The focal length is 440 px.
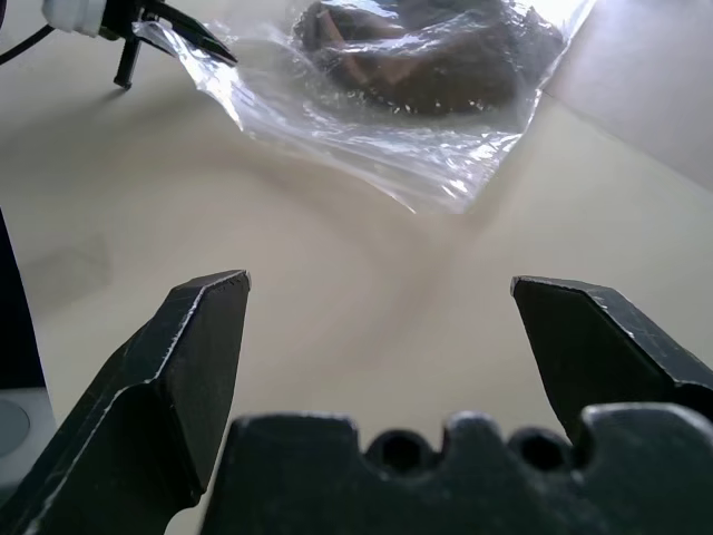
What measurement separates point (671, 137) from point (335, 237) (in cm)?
23.8

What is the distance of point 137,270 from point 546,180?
258 millimetres

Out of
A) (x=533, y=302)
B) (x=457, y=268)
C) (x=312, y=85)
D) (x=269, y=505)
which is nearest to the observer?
(x=269, y=505)

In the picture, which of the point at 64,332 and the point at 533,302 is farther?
the point at 64,332

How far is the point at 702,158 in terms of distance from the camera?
0.910 ft

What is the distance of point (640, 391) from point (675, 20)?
46.5 centimetres

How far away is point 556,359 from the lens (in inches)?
3.33

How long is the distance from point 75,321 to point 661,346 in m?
0.271

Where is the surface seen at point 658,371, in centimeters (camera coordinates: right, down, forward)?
(4.3, 1.5, 6.1)

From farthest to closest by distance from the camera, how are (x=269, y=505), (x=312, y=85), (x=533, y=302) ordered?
(x=312, y=85) → (x=533, y=302) → (x=269, y=505)

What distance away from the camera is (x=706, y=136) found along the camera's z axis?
0.289 metres

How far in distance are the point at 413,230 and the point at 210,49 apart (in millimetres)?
227

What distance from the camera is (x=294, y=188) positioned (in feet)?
0.941

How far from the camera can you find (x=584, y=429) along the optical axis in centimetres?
5.4

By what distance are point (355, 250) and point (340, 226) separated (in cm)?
2.1

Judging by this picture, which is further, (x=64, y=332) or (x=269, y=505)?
(x=64, y=332)

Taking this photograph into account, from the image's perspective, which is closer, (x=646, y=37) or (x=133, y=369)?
(x=133, y=369)

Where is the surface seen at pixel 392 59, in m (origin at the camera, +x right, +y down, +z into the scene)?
(0.032, -0.157, 0.331)

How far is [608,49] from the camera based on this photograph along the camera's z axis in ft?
1.185

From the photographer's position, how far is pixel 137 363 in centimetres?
6.1

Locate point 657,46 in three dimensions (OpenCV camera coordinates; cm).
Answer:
(25.4, -18.3, 35.9)

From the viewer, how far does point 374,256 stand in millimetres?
250

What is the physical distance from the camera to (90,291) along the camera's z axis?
0.257 meters
